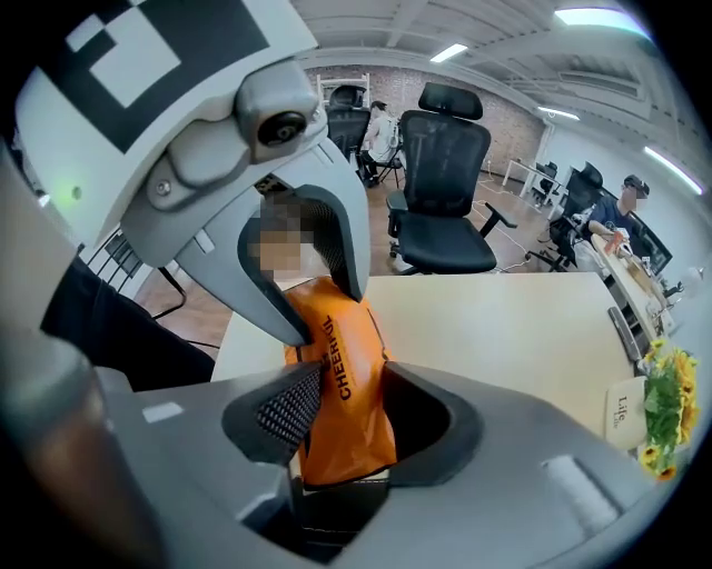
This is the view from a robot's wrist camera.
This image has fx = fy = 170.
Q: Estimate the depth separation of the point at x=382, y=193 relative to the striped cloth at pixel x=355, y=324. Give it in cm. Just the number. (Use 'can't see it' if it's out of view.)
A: can't see it
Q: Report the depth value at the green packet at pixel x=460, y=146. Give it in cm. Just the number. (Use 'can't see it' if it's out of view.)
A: can't see it
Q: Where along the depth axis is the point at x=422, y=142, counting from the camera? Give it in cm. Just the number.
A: 70.1
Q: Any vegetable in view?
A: No.
